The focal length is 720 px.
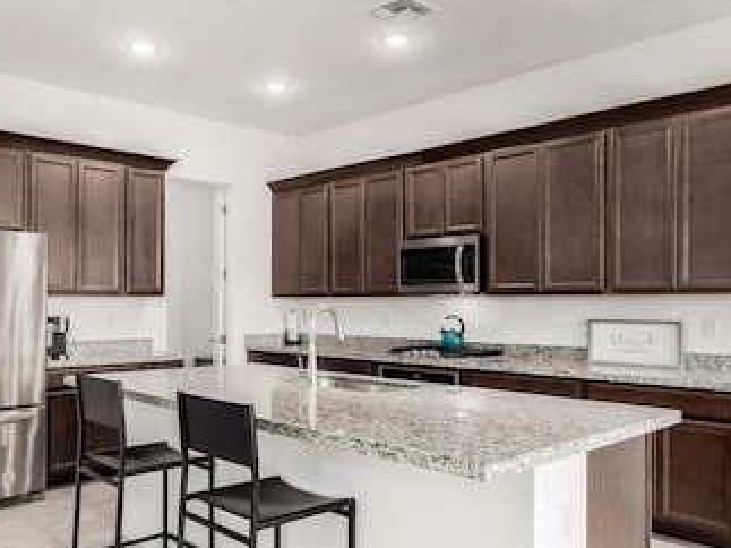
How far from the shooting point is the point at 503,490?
2.06m

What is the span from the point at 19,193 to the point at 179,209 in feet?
11.0

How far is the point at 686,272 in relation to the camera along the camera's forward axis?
13.2 ft

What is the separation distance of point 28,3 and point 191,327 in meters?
4.79

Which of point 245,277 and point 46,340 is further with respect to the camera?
point 245,277

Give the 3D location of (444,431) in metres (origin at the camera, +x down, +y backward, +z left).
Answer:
(0.46, -2.11, -0.23)

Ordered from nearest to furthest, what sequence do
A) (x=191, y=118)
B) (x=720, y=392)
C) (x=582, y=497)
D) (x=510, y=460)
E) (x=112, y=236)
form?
(x=510, y=460) < (x=582, y=497) < (x=720, y=392) < (x=112, y=236) < (x=191, y=118)

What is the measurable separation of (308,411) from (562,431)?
0.84 m

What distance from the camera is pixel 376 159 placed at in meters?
6.18

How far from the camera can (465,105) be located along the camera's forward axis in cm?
569

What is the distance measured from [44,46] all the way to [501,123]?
3197 millimetres

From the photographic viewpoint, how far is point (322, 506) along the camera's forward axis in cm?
234

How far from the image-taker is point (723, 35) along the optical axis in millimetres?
4276

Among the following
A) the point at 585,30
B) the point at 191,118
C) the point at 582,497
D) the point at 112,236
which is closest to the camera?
the point at 582,497

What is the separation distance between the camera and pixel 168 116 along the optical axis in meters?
6.14

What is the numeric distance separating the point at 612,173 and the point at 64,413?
3.87 metres

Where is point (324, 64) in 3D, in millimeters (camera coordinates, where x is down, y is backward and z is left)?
(-1438, -4979, 290)

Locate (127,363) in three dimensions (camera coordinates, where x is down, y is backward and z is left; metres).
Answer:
(0.66, -5.21, 1.75)

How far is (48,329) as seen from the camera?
518 cm

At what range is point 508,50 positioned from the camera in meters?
4.76

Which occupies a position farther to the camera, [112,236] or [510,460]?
[112,236]

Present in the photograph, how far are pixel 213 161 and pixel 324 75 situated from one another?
1688 millimetres
